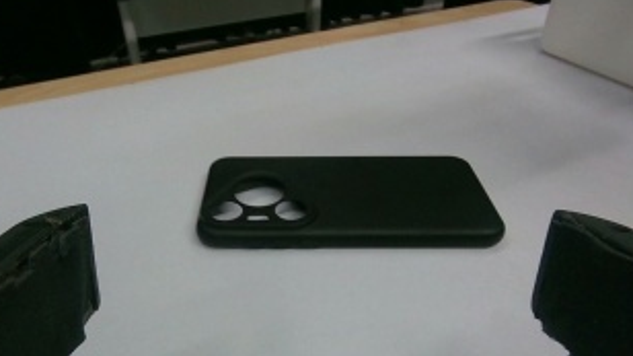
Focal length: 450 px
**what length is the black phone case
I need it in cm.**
16.0

